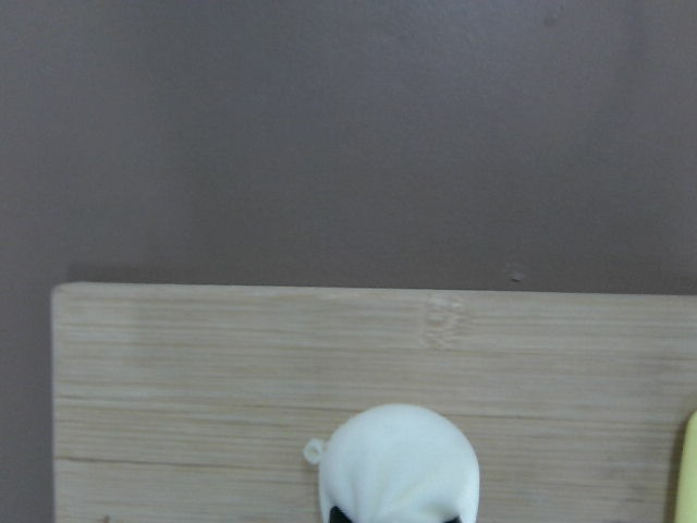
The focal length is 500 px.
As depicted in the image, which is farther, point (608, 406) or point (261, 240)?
point (261, 240)

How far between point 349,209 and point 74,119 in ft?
0.383

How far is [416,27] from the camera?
0.192 m

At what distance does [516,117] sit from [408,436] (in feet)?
0.403

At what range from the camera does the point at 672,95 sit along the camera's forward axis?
18.7 cm

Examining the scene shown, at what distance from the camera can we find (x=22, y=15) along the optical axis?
202 mm

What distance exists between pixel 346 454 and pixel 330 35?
15.3 cm

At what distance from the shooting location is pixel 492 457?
0.579 ft

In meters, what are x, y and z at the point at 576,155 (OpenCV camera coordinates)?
(0.086, -0.039, 0.190)

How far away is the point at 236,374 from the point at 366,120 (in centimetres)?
10.7

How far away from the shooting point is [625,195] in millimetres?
189

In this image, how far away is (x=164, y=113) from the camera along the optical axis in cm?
20.0

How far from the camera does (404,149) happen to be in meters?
0.194

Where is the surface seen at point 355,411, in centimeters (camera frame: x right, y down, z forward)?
(0.2, 5.4, 17.9)

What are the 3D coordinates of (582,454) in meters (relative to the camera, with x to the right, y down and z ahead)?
(0.081, 0.068, 0.174)

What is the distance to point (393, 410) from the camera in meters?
0.172

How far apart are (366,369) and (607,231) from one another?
0.343 ft

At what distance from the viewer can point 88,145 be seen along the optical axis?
203 mm

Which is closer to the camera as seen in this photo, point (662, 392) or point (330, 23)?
point (662, 392)

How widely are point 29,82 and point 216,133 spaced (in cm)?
8.0

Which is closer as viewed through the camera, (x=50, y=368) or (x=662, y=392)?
(x=662, y=392)
